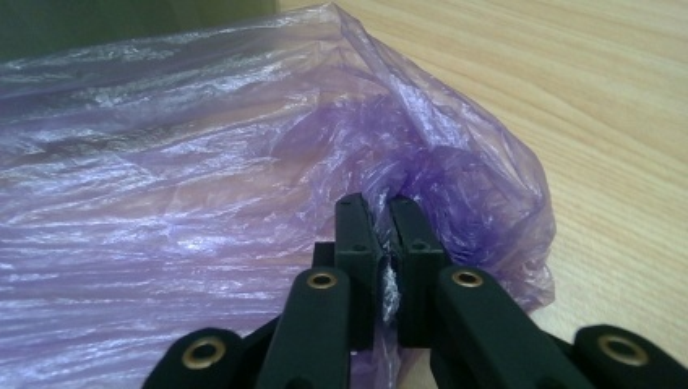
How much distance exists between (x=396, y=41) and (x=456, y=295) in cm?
14.2

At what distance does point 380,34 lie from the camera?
174mm

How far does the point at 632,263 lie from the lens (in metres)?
0.109

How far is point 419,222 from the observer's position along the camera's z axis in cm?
8.6

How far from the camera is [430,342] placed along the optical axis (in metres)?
0.075

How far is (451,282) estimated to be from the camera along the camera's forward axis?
67mm

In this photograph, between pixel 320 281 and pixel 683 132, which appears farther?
pixel 683 132

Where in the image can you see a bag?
(203, 203)

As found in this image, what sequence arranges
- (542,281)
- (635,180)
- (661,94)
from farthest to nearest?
(661,94) > (635,180) > (542,281)

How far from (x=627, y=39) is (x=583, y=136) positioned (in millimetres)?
73

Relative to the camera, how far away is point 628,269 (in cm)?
10.8

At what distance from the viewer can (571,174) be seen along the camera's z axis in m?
0.127

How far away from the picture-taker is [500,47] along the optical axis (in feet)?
0.545

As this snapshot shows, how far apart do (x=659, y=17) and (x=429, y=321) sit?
0.681 feet

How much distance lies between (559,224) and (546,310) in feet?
0.089

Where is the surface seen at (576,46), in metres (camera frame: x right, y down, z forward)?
(0.111, -0.070, 0.166)

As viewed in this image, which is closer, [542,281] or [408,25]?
[542,281]

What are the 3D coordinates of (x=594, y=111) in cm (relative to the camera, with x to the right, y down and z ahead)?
(10.3, -3.4, 14.3)
